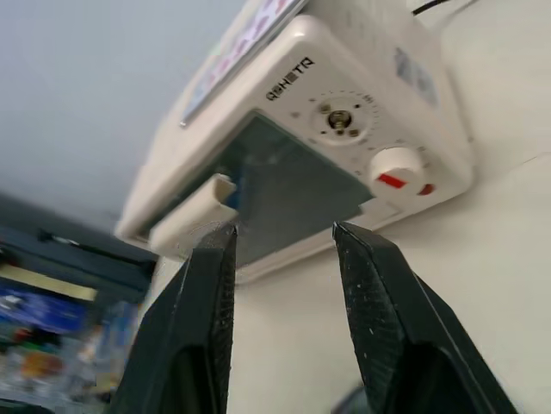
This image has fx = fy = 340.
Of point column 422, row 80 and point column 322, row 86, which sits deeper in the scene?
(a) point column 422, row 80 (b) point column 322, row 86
a
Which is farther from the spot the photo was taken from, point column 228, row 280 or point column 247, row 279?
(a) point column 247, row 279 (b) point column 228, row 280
a
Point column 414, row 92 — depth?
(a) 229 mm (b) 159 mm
a
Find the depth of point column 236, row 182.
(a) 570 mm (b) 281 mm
b
